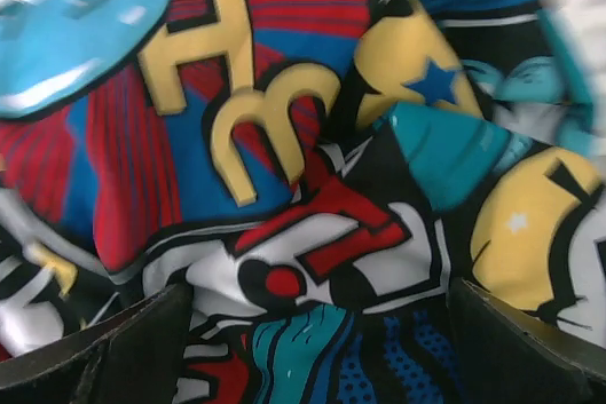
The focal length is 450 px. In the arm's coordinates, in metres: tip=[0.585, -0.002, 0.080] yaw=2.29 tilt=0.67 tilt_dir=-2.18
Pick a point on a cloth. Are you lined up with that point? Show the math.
Cloth: pixel (402, 140)
Spot straight below the gripper: (318, 292)
Offset right in the picture ≈ 0.026 m
Offset up in the picture ≈ 0.050 m
Picture right, in the arm's axes = (cos(yaw), sin(yaw)) = (cos(2.29), sin(2.29)) = (-0.659, 0.752)
Picture up, in the arm's axes = (-sin(yaw), cos(yaw)) = (-0.752, -0.659)
Move = offset right * picture right + offset up * picture up = 0.026 * (-0.659, 0.752) + 0.050 * (-0.752, -0.659) = (-0.055, -0.013) m
Target = tip + move = (0.585, -0.002) + (-0.055, -0.013) = (0.530, -0.015) m
Length of the move = sqrt((-0.055)^2 + (-0.013)^2) = 0.057 m
Lined up (within 0.02 m)? 0.057 >= 0.02, so no
